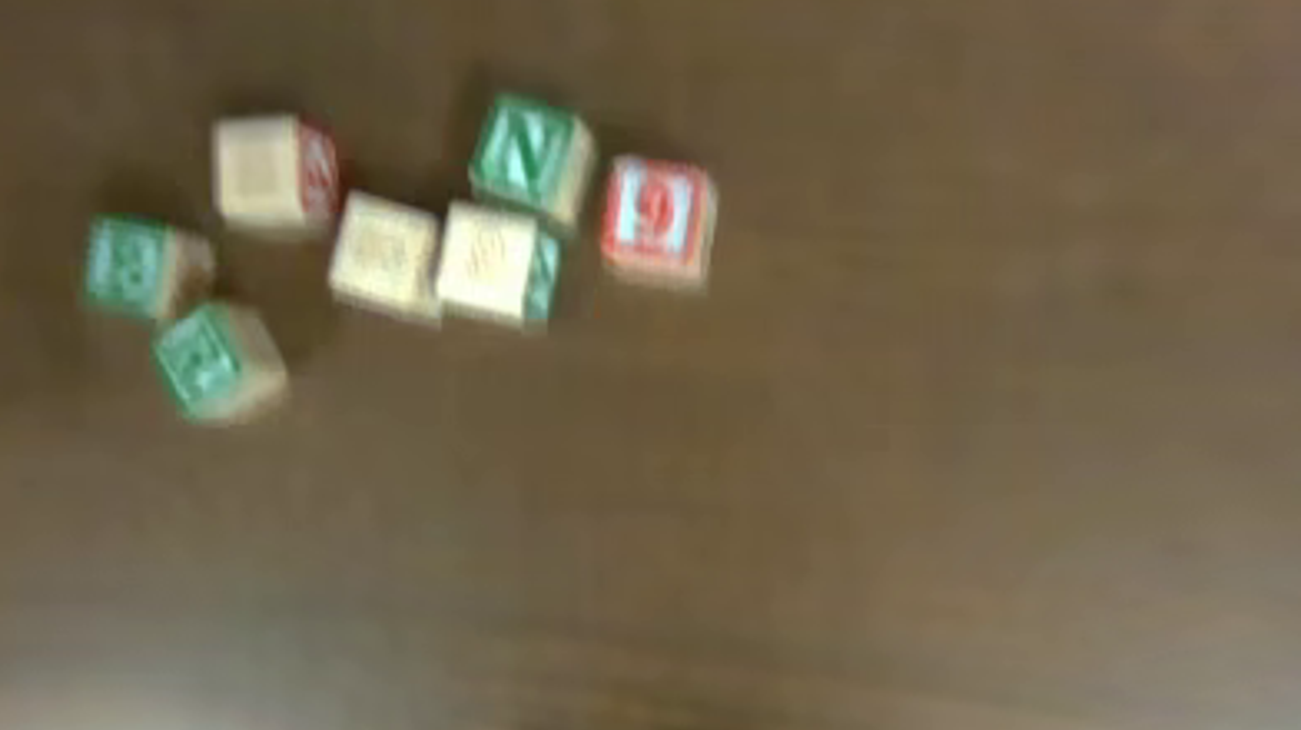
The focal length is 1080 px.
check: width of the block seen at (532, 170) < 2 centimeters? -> no
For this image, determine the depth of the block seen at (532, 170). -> The distance between the lens and the block seen at (532, 170) is 13.9 inches.
